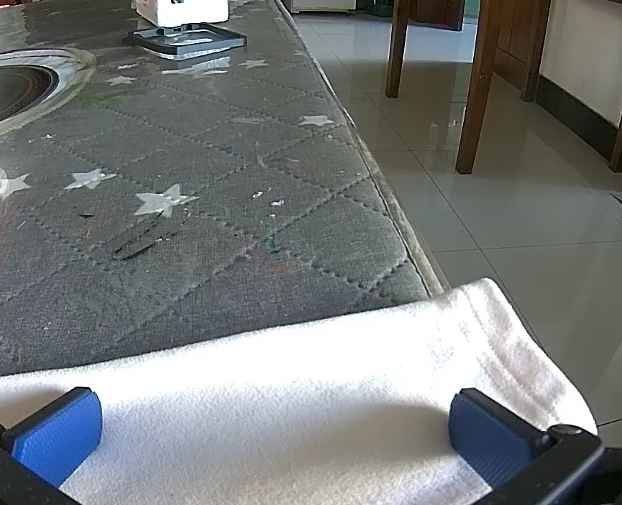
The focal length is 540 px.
[request] Would the long desk seen at (218, 174) be farther from the viewpoint than point (513, 173)? Yes or no?
[reply] no
[request] Is it point (57, 147) or point (601, 153) that's closer to the camera?
[reply] point (57, 147)
[request] Give the depth of point (273, 409) relative to the camera.
[reply] 6 inches
[request] Can you tell how far point (597, 242) is from the camera?
[reply] 59 inches
[request] Compute the norm of the vector from the long desk seen at (218, 174) to point (273, 409).
[reply] 6 inches
[request] Along the viewing direction, how far away is point (328, 13)?
[reply] 150 inches
